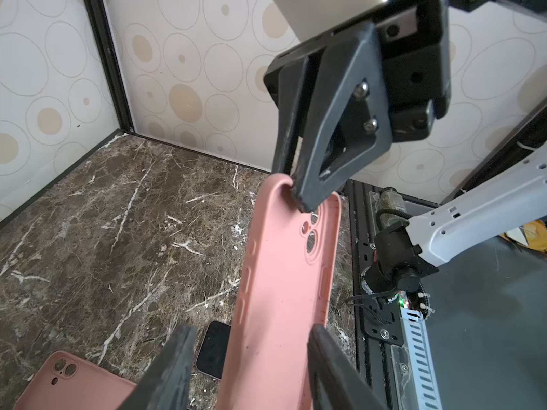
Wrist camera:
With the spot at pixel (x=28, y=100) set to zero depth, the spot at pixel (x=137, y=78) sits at 18.6 centimeters.
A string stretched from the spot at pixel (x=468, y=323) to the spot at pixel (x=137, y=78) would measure 94.9 centimeters.
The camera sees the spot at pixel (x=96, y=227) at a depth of 44.4 centimeters.
